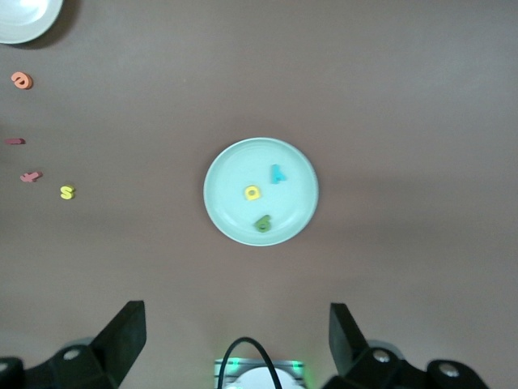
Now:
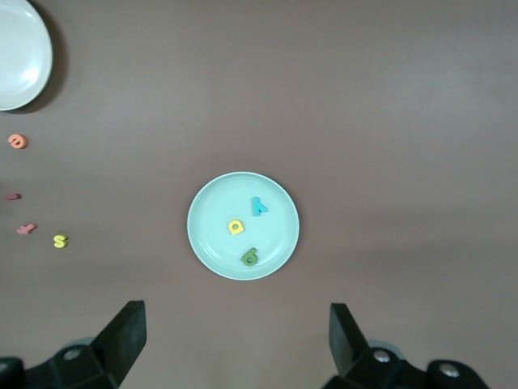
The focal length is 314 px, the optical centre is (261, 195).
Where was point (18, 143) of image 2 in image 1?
[22, 82]
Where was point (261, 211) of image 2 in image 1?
[279, 179]
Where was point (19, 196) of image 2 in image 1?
[23, 141]
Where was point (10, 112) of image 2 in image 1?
[14, 46]
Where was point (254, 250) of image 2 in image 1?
[268, 217]
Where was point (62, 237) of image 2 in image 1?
[70, 189]
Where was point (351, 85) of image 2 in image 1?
[388, 57]
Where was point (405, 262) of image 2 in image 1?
[412, 241]
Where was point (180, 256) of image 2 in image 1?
[193, 217]
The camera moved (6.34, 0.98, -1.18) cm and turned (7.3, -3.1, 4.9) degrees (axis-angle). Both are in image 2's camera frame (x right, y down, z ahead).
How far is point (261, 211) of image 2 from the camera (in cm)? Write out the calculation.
Match in image 1: (279, 179)
Lens distortion: small
Corrected for the turn = (279, 179) rotated by (-7.3, 3.1, -4.9) degrees = (296, 217)
Parallax in x = 296 - 261 = 35 px
Pixels from centre = 296 - 261 = 35 px
Depth = (focal length * move right - pixels from centre * move ahead) / parallax = (314 * 6.34 - 35 * (-1.18)) / 35 = (1990.76 - (-41.3)) / 35 = 2032.06 / 35 = 58.1 cm
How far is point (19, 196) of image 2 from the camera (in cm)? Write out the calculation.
Match in image 1: (23, 141)
Lens distortion: small
Corrected for the turn = (23, 141) rotated by (-7.3, 3.1, -4.9) degrees = (49, 202)
Parallax in x = 49 - 19 = 30 px
Pixels from centre = 49 - 261 = -212 px
Depth = (focal length * move right - pixels from centre * move ahead) / parallax = (314 * 6.34 - (-212) * (-1.18)) / 30 = (1990.76 - 250.16) / 30 = 1740.6 / 30 = 58.0 cm
